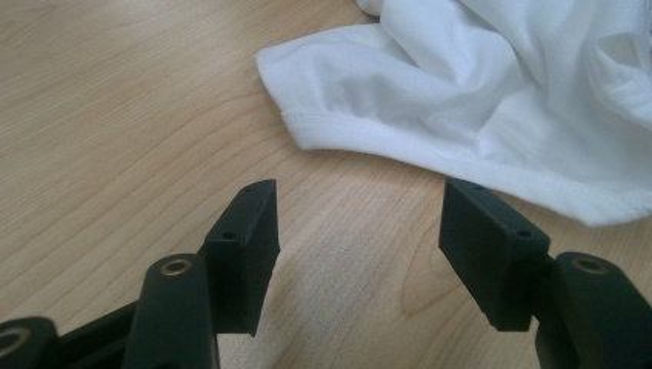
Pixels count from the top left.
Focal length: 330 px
For my depth test, please say which of the spot at (17, 315) and the spot at (505, 23) is the farther object.
=> The spot at (505, 23)
what is distance between the spot at (17, 315) and the spot at (409, 53)
=> Approximately 193 millimeters
Depth comparison between the spot at (608, 251) and the spot at (409, 53): which is farther?
=> The spot at (409, 53)
From the camera, how far is the spot at (394, 309)?
=> Approximately 121 millimeters
I'd like the distance from the camera to the spot at (80, 279).
=> Approximately 125 millimeters
What's the camera's distance to the spot at (577, 162)?
=> Approximately 128 millimeters
distance the spot at (608, 251) and the spot at (577, 162)
=> Approximately 39 millimeters
Checking: how far is the spot at (505, 23) from the spot at (80, 279)?
=> Approximately 217 millimeters
